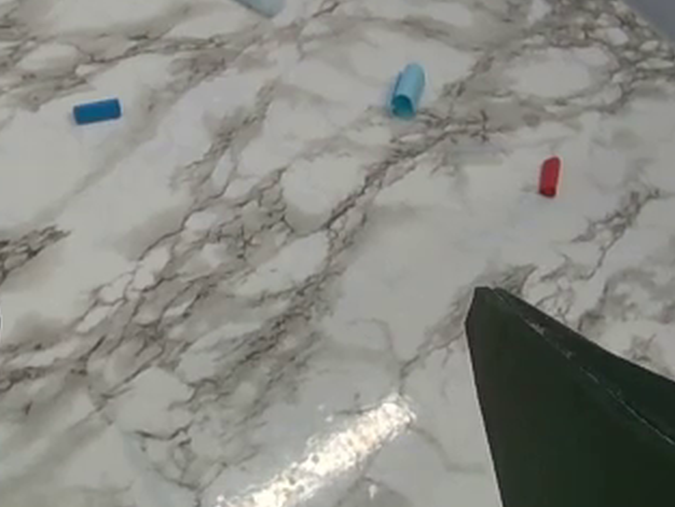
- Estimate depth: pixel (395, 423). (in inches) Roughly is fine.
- Around 19 in
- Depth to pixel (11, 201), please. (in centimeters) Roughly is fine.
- Around 50 cm
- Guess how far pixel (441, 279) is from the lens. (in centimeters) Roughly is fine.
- Around 56 cm
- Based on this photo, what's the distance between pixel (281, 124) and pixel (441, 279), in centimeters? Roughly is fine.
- Around 16 cm
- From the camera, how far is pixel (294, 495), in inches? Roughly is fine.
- Around 18 in
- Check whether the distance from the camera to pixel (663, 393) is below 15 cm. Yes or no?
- Yes
